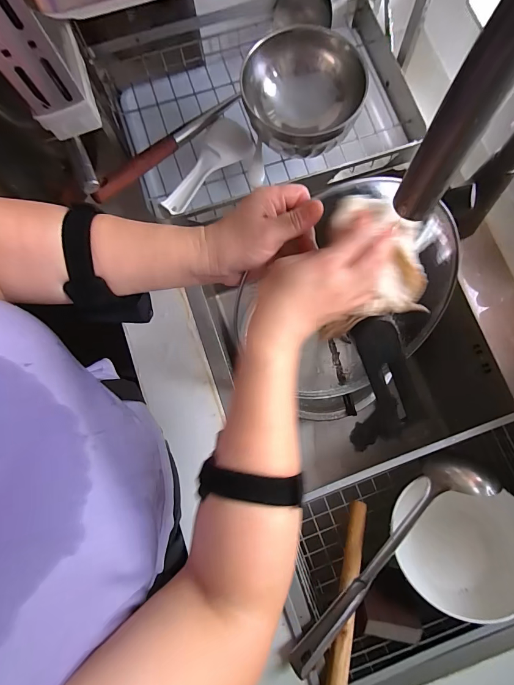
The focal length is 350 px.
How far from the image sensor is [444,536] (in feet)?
1.708

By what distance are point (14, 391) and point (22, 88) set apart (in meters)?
0.253

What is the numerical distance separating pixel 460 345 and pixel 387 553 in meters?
0.320

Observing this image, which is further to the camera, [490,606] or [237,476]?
[490,606]

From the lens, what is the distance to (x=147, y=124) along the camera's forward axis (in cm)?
56.2

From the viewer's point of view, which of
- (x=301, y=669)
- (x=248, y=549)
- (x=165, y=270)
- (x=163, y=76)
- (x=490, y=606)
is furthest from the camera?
(x=163, y=76)

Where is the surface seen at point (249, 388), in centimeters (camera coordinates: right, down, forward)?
(-0.5, 3.7, 26.8)

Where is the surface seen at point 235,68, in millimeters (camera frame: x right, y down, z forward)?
(-29, -413, 580)

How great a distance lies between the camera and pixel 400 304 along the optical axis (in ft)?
1.175

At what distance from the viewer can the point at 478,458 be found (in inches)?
18.85

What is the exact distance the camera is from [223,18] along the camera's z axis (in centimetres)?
52.7

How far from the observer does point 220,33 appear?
540 mm

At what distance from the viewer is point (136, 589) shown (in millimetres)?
213

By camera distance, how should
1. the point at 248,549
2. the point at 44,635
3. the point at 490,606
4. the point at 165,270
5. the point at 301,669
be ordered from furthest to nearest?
1. the point at 490,606
2. the point at 301,669
3. the point at 165,270
4. the point at 248,549
5. the point at 44,635

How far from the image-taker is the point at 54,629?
6.38 inches

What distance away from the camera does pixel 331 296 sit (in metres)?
0.292

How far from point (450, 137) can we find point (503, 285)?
39.5 cm

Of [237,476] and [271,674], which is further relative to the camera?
[271,674]

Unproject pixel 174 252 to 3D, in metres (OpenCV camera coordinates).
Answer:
(-0.069, -0.075, 0.314)

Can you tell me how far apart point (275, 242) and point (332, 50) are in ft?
1.076

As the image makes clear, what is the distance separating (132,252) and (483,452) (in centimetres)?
51.9

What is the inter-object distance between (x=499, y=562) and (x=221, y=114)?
0.756 meters

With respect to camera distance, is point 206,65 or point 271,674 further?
point 206,65
